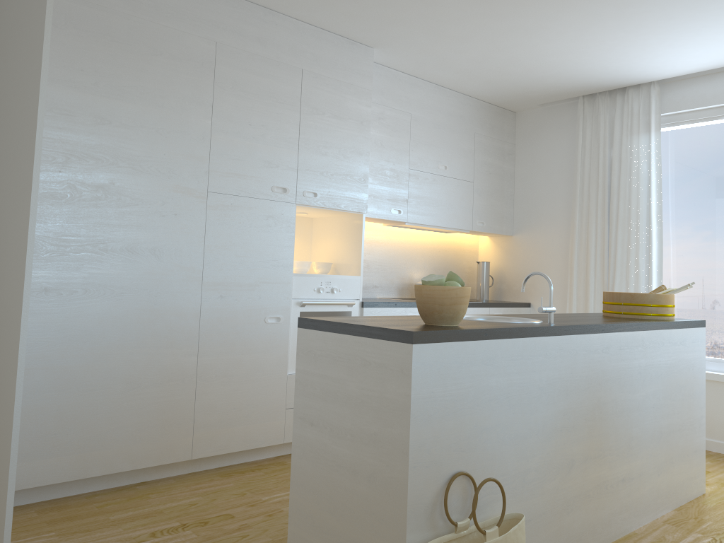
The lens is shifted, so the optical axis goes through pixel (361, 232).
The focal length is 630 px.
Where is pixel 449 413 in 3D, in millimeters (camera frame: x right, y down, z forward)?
(284, 592, 2036)

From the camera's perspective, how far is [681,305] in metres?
4.69

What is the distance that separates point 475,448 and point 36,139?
5.79 feet

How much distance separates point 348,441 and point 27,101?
5.18ft

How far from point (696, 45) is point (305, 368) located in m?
3.42

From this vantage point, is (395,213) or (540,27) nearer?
(540,27)

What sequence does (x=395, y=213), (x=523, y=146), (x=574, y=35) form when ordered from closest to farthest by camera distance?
(x=574, y=35) → (x=395, y=213) → (x=523, y=146)

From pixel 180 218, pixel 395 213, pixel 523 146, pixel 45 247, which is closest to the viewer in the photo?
pixel 45 247

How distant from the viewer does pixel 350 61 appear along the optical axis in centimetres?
419

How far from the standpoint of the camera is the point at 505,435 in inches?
88.0

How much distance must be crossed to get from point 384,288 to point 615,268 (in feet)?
5.97

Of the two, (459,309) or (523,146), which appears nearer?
(459,309)

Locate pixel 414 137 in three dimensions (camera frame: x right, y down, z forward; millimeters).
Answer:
(412, -739, 4892)

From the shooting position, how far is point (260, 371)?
12.0ft

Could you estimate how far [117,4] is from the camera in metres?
3.16

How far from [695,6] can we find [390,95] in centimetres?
207

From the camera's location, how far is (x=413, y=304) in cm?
454

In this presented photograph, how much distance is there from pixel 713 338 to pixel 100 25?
4458 millimetres

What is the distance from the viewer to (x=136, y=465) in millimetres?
3158

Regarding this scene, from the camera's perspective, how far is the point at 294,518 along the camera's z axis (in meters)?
2.30

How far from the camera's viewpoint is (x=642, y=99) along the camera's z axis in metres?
4.89

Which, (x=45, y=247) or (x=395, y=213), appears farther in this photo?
(x=395, y=213)

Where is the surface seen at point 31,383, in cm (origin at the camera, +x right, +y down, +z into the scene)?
(-150, 69, 285)
